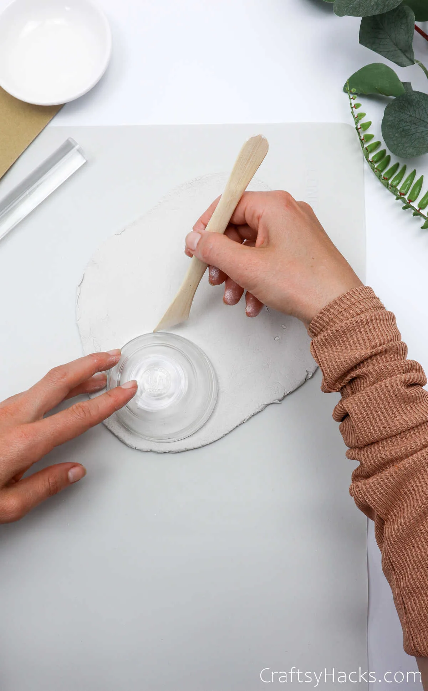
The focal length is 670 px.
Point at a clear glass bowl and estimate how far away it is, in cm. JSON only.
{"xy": [165, 386], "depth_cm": 48.9}
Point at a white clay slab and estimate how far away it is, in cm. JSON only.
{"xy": [210, 323], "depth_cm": 49.0}
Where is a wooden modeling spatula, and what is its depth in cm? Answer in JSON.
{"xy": [217, 226], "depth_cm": 44.7}
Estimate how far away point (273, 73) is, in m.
0.521
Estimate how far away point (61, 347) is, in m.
0.494
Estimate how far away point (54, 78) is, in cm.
50.3
